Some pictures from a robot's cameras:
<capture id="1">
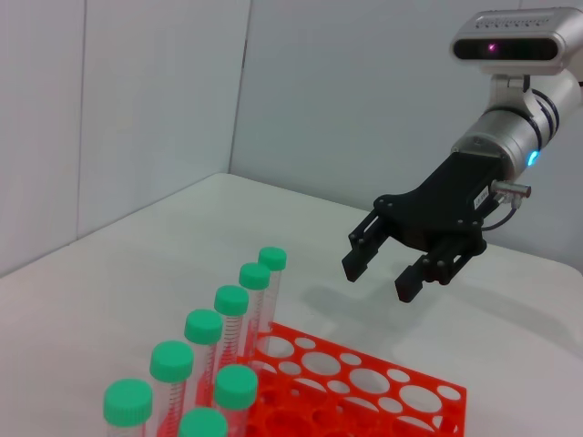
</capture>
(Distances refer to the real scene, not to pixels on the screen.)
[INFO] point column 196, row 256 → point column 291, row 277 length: 0.113 meters.
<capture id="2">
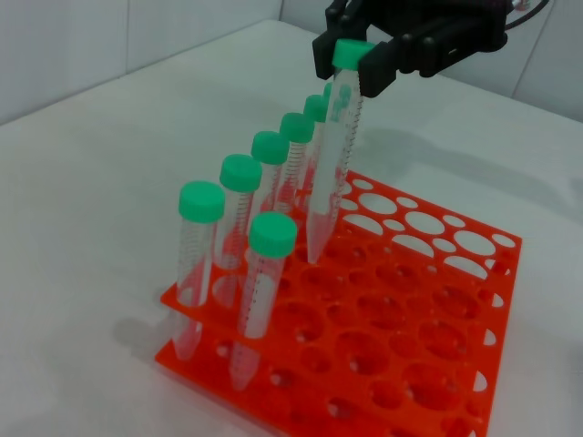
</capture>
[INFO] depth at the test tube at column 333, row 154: 0.318 meters.
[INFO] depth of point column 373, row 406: 0.254 meters.
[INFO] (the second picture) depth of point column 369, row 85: 0.292 meters.
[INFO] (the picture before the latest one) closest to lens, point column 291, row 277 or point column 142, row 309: Point column 142, row 309.
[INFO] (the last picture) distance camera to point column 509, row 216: 0.539 meters.
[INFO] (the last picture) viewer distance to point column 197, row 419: 0.291 meters.
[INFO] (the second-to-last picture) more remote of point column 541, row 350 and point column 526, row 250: Point column 526, row 250.
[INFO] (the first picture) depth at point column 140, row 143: 0.707 meters.
